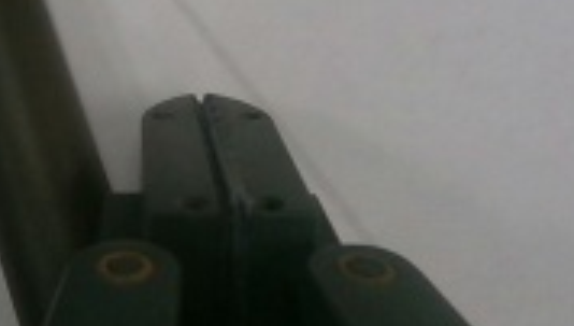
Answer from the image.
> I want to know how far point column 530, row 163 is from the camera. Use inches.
4.7 inches
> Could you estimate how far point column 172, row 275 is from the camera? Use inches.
2.7 inches
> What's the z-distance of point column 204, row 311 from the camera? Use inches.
3.0 inches
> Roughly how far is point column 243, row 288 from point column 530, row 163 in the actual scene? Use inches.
2.4 inches
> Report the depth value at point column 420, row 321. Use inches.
2.7 inches
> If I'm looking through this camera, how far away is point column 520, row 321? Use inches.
4.6 inches
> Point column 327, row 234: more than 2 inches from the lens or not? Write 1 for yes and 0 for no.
1
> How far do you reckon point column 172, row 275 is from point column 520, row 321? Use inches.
2.7 inches
